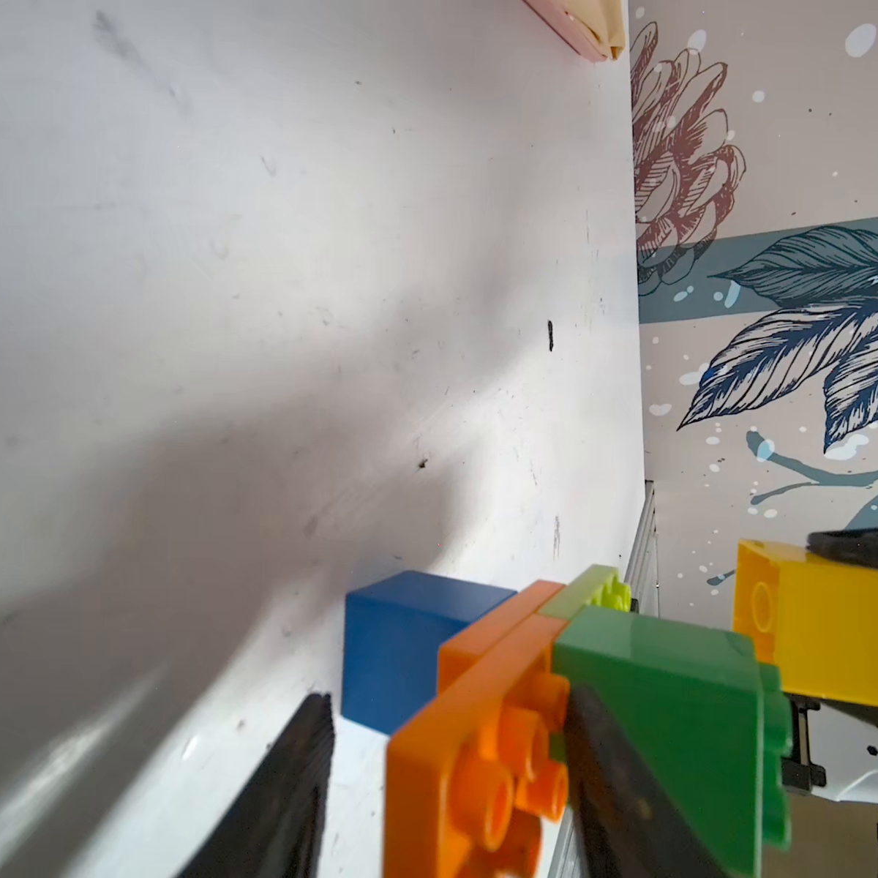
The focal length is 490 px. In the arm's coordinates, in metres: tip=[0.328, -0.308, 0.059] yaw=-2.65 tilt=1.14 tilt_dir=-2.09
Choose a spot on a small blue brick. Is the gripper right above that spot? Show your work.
Small blue brick: at (405, 614)
Where the gripper would land: (445, 708)
Offset right in the image ≈ 0.024 m (as if seen from straight overhead; perspective puts the point's pixel left of the landing spot)
Offset up in the image ≈ 0.006 m
Image right, in the arm's axes = (cos(yaw), sin(yaw)) = (cos(-2.65), sin(-2.65)) = (-0.882, -0.472)
Image up, in the arm's axes = (-sin(yaw), cos(yaw)) = (0.472, -0.882)
Move = offset right * image right + offset up * image up = 0.024 * (-0.882, -0.472) + 0.006 * (0.472, -0.882) = (-0.018, -0.017) m
New position = tip + move = (0.328, -0.308) + (-0.018, -0.017) = (0.310, -0.325) m
Distance to move = sqrt((-0.018)^2 + (-0.017)^2) = 0.025 m
Lined up (within 0.02 m)? 0.025 >= 0.02, so no
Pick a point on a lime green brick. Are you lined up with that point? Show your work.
Lime green brick: at (595, 590)
Where the gripper would land: (445, 708)
Offset right in the image ≈ 0.065 m
Offset up in the image ≈ 0.007 m
Image right, in the arm's axes = (cos(yaw), sin(yaw)) = (cos(-2.65), sin(-2.65)) = (-0.882, -0.472)
Image up, in the arm's axes = (-sin(yaw), cos(yaw)) = (0.472, -0.882)
Move = offset right * image right + offset up * image up = 0.065 * (-0.882, -0.472) + 0.007 * (0.472, -0.882) = (-0.054, -0.037) m
New position = tip + move = (0.328, -0.308) + (-0.054, -0.037) = (0.274, -0.345) m
Distance to move = sqrt((-0.054)^2 + (-0.037)^2) = 0.065 m
Lined up (within 0.02 m)? 0.065 >= 0.02, so no
